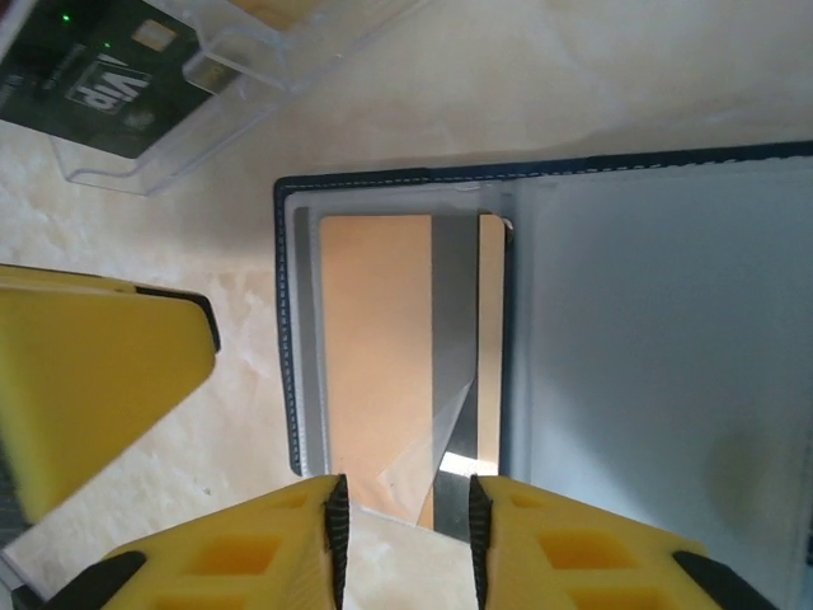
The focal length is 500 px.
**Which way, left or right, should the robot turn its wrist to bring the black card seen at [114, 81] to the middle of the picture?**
left

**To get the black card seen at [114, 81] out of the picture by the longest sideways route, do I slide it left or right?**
right

